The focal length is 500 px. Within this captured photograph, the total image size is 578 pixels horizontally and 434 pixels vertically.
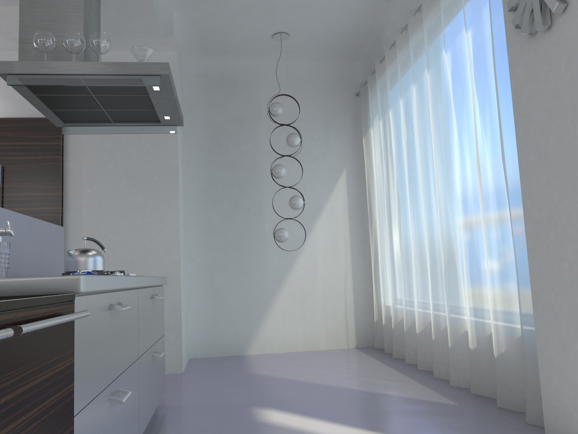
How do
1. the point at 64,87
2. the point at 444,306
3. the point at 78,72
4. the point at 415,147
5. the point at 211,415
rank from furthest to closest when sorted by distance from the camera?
the point at 415,147 → the point at 444,306 → the point at 211,415 → the point at 64,87 → the point at 78,72

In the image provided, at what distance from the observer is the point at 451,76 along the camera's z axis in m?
3.61

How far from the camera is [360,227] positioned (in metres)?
6.05

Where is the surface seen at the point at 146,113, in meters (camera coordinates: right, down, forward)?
(-0.99, -0.72, 3.48)

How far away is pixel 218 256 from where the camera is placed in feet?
19.0

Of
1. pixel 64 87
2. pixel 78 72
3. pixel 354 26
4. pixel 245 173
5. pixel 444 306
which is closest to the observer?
pixel 78 72

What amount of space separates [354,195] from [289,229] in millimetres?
904

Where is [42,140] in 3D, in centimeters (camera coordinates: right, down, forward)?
(-237, -73, 481)

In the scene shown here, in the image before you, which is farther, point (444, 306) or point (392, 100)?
point (392, 100)

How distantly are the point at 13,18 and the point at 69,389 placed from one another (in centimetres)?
445

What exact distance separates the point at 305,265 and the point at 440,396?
269 centimetres

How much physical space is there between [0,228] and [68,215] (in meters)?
2.85

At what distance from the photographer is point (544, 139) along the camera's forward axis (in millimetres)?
2518

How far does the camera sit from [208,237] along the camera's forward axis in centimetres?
581

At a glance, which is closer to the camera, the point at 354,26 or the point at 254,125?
the point at 354,26

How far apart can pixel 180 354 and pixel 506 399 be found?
295 cm

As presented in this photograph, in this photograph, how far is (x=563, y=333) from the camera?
2421 mm

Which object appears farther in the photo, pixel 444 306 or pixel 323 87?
pixel 323 87

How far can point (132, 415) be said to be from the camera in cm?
237

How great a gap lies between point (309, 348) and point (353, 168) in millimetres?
2215

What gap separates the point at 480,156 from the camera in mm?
3242

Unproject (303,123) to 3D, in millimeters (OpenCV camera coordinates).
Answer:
(183, -1142, 6122)

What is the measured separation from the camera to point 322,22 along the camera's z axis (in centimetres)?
528
